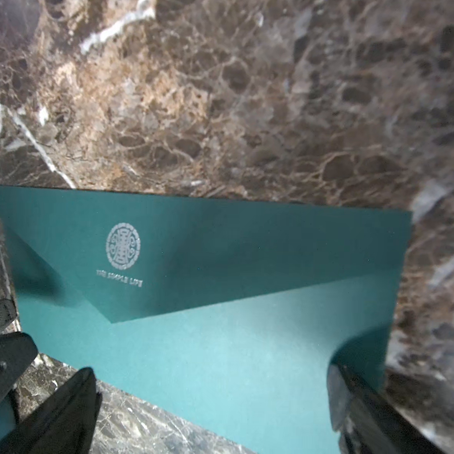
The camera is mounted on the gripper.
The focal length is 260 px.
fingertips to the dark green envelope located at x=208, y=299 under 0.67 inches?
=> No
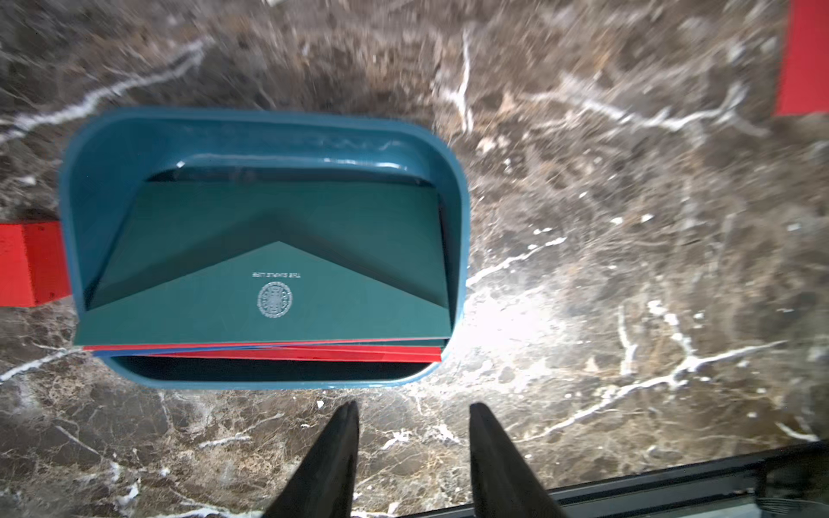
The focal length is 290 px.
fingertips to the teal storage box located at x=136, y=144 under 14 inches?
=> Yes
